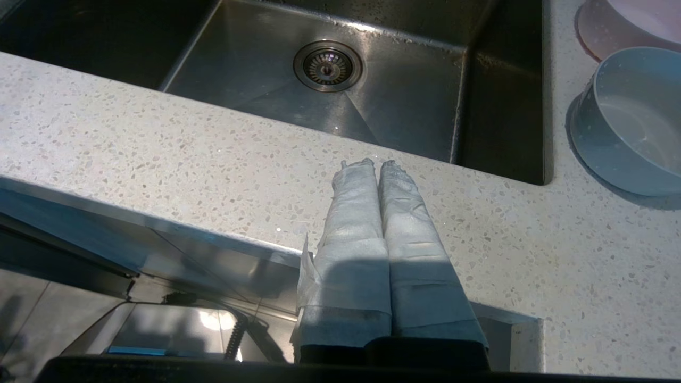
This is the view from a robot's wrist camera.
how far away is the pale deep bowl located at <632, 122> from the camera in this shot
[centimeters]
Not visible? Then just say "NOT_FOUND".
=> 30.1 centimeters
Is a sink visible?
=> yep
